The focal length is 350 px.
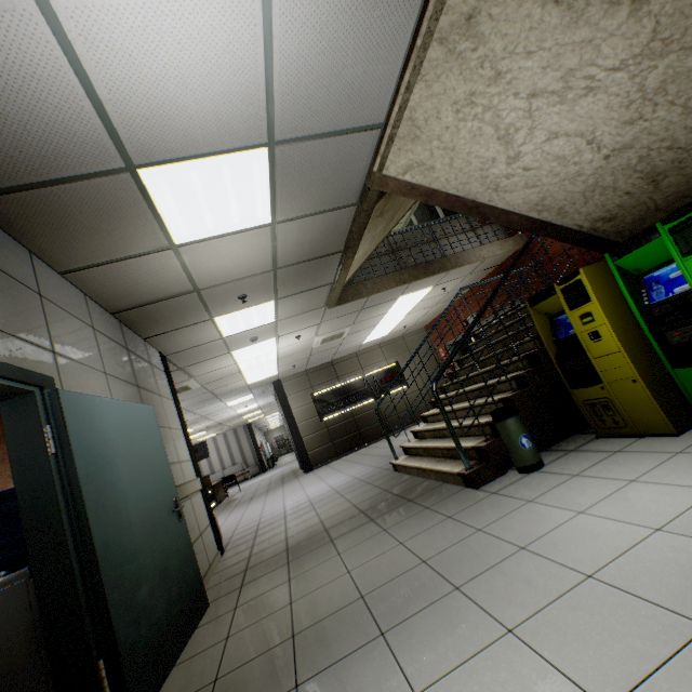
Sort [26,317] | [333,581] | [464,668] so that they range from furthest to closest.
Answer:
[333,581], [26,317], [464,668]

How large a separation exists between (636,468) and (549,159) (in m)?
2.56

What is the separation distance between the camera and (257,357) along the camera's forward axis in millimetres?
8328

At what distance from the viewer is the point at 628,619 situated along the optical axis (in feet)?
4.56

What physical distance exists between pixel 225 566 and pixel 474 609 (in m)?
3.82

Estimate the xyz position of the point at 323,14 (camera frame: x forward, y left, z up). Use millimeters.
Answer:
(1971, 126, 1888)

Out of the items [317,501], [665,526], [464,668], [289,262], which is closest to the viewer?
[464,668]

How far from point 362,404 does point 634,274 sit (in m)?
10.0

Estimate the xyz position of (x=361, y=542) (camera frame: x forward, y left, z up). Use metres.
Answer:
(3.39, -0.15, -1.92)

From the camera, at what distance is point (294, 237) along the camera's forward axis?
158 inches

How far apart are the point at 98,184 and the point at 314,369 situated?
10241mm

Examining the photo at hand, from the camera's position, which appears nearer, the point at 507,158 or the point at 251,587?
the point at 507,158

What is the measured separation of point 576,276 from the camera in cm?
321

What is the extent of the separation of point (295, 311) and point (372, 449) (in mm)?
5962

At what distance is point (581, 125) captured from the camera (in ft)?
8.63

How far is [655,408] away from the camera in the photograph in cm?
291

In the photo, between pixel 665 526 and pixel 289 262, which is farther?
pixel 289 262

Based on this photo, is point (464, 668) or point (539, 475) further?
point (539, 475)

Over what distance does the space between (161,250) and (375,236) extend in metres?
3.78

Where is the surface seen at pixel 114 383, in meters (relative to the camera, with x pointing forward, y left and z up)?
(3.47, 2.33, -0.37)

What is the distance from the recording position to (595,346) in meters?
3.21

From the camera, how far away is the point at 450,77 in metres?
2.47

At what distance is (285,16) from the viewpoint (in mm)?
1908
